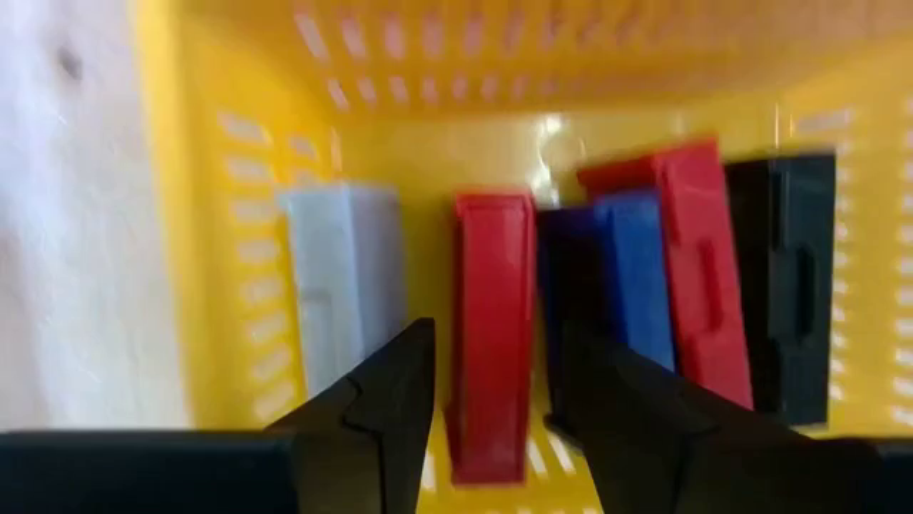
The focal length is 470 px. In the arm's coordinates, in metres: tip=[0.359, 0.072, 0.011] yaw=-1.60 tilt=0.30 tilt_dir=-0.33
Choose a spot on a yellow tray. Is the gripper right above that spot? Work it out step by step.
Yellow tray: at (228, 286)
Spot straight below the gripper: (503, 338)
Offset right in the image ≈ -0.052 m
Offset up in the image ≈ 0.017 m
Image right, in the arm's axes = (cos(yaw), sin(yaw)) = (cos(-1.60), sin(-1.60)) = (-0.029, -1.000)
Image up, in the arm's axes = (-sin(yaw), cos(yaw)) = (1.000, -0.029)
Move = offset right × image right + offset up × image up = -0.052 × (-0.029, -1.000) + 0.017 × (1.000, -0.029) = (0.019, 0.052) m
Target = tip + move = (0.359, 0.072) + (0.019, 0.052) = (0.378, 0.124) m
Distance to move = √(0.019² + 0.052²) = 0.055 m
Lined up (within 0.02 m)? 0.055 ≥ 0.02, so no
